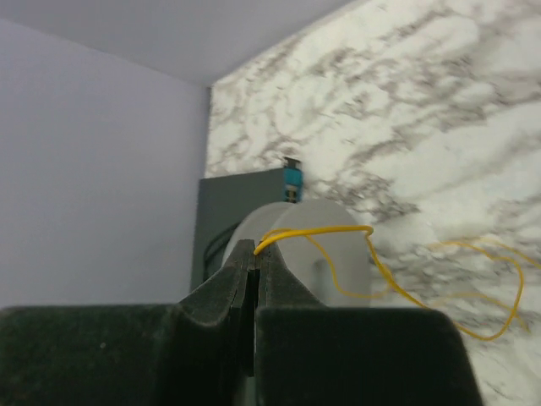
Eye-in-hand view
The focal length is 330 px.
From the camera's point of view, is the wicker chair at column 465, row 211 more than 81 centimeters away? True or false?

No wicker chair in view, so I can't say.

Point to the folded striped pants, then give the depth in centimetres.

I'd need a view that shows the folded striped pants, and this one doesn't.

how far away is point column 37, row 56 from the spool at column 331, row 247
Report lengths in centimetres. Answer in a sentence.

In the real scene, the spool at column 331, row 247 and point column 37, row 56 are separated by 68.9 centimeters, point to point.

